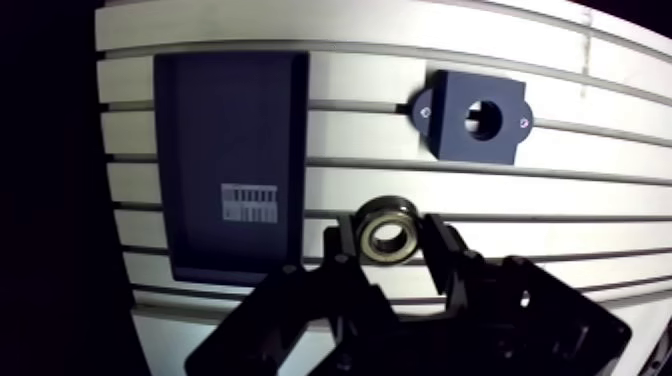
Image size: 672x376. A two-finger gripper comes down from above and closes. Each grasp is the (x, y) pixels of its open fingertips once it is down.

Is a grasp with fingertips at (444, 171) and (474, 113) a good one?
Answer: Yes

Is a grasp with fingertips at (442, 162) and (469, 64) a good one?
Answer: Yes

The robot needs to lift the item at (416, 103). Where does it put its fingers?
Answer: [[446, 162], [472, 64]]

